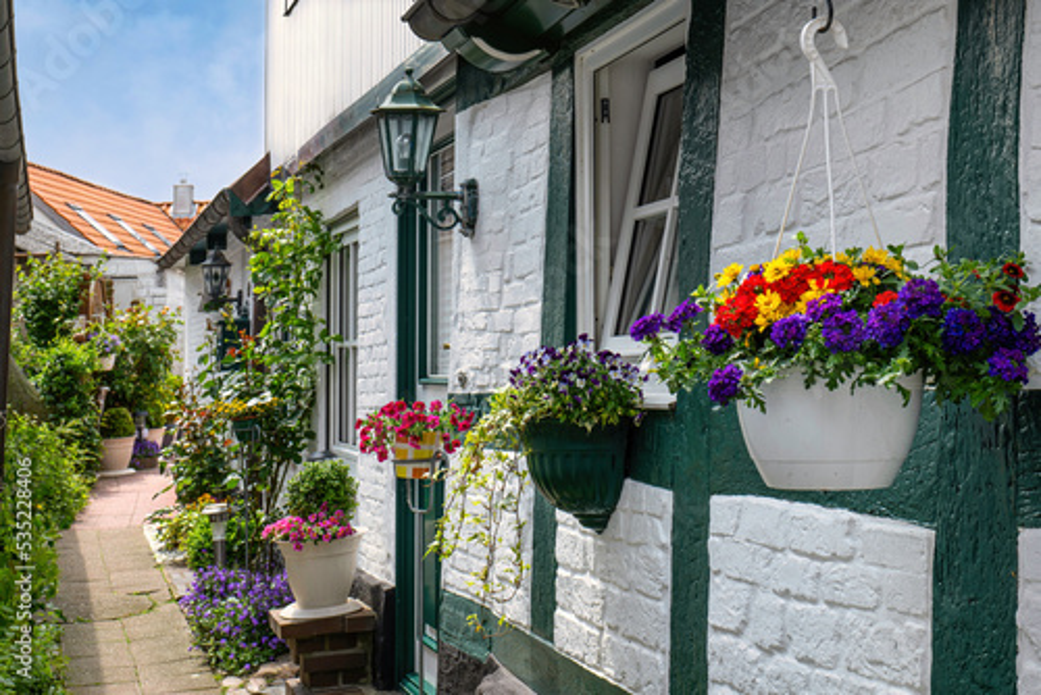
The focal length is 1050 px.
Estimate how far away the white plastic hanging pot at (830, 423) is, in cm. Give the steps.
Opposite edges: (736, 413), (918, 420)
Real span: about 34.4 cm
Span in pixels = sqrt((918 - 736)^2 + (420 - 413)^2) = 182 px
Distance = focal length * real span / span in pixels = 1050 * 34.4 / 182 = 198.5 cm
